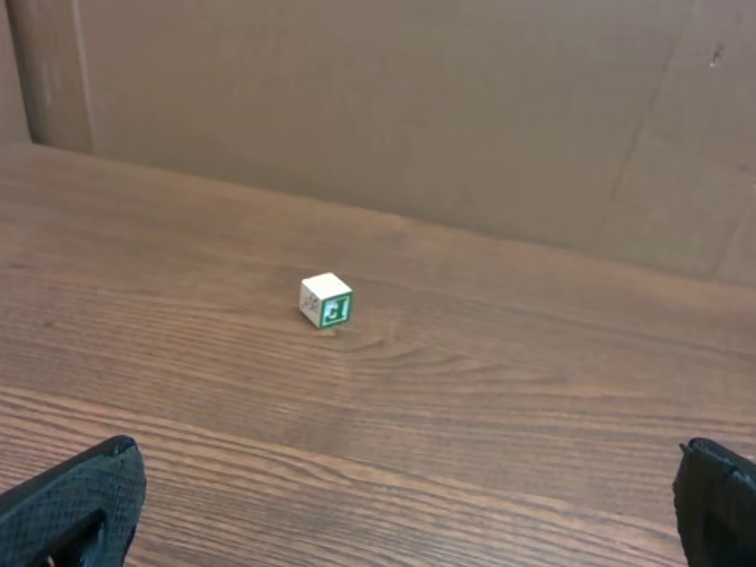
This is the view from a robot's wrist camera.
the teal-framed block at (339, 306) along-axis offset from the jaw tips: 28 centimeters
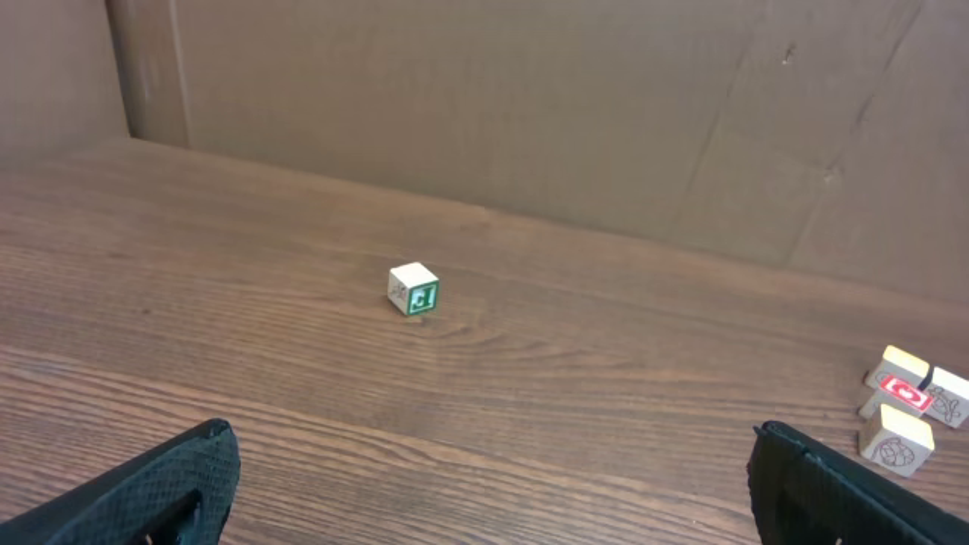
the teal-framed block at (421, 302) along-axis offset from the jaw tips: 28 centimeters
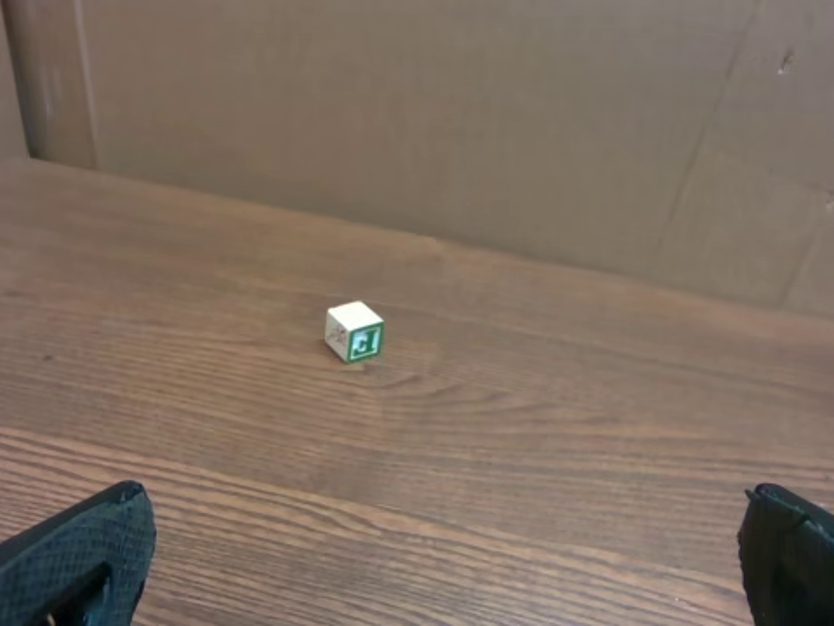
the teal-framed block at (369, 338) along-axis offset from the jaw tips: 28 centimeters
